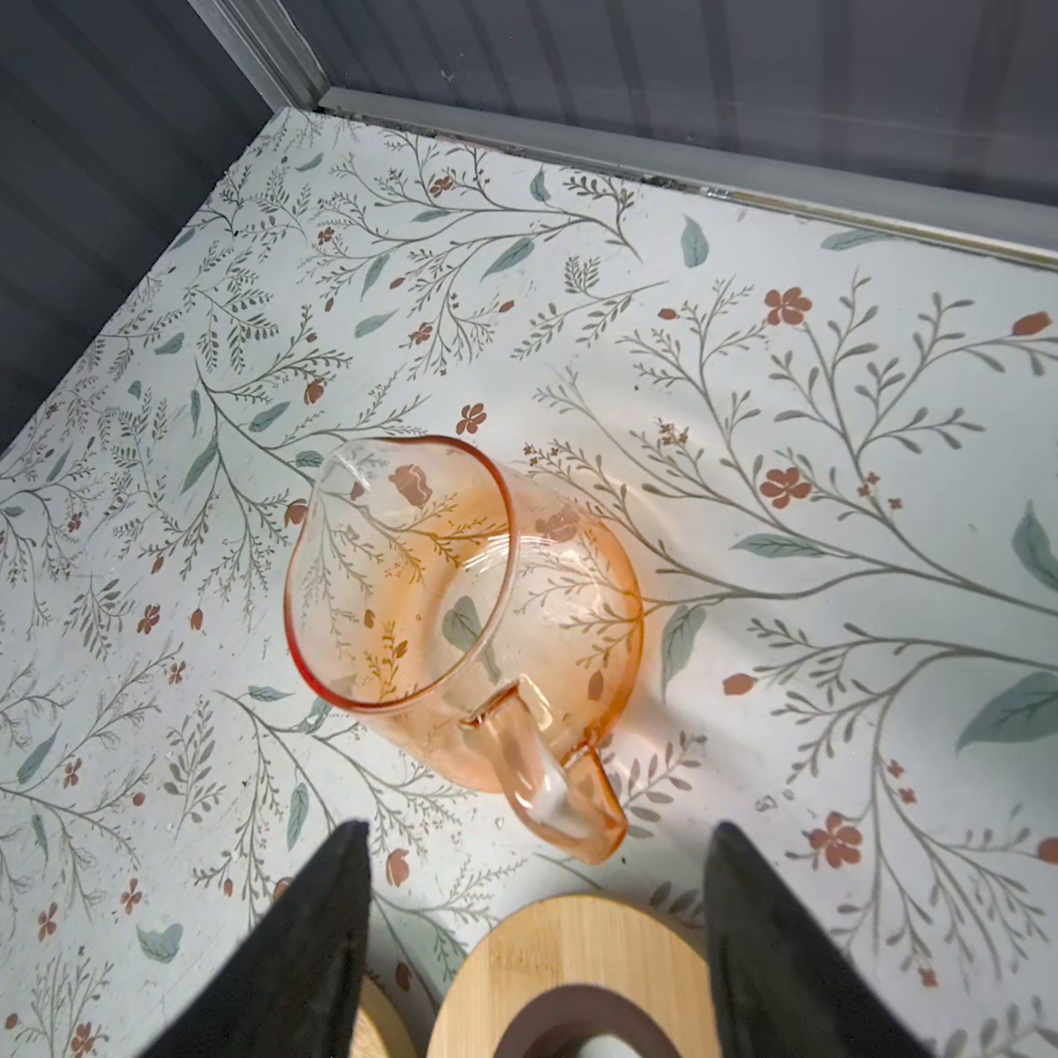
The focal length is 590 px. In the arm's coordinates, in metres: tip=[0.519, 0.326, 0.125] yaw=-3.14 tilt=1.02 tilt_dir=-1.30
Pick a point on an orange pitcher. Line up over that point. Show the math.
Orange pitcher: at (454, 596)
Where the gripper would land: (671, 853)
Error right in the image ≈ -0.082 m
Error up in the image ≈ 0.091 m
Image right, in the arm's axes = (cos(yaw), sin(yaw)) = (cos(-3.14), sin(-3.14)) = (-1.000, -0.002)
Image up, in the arm's axes = (-sin(yaw), cos(yaw)) = (0.002, -1.000)
Move = error right · image right + error up · image up = -0.082 · (-1.000, -0.002) + 0.091 · (0.002, -1.000) = (0.082, -0.091) m
New position = tip + move = (0.519, 0.326) + (0.082, -0.091) = (0.601, 0.235) m
Length of the move = √(0.082² + (-0.091)²) = 0.122 m
Lined up before moving (within 0.02 m)? 0.122 ≥ 0.02, so no
